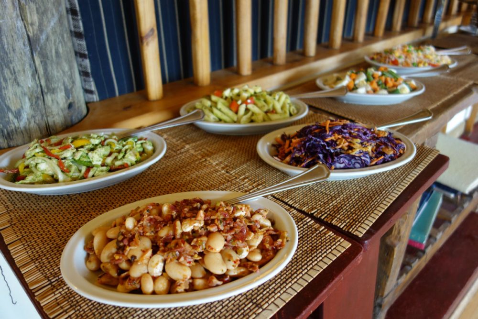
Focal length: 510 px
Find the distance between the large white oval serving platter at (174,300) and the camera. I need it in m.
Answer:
0.605 meters.
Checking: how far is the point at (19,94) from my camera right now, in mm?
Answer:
966 millimeters.
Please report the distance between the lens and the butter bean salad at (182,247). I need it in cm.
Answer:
65.2 centimeters.
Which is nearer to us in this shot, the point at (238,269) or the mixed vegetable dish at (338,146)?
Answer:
The point at (238,269).
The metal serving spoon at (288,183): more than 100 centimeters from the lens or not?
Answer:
Nope.
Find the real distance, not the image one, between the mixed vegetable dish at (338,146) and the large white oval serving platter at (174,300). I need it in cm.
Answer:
42.2 centimeters.
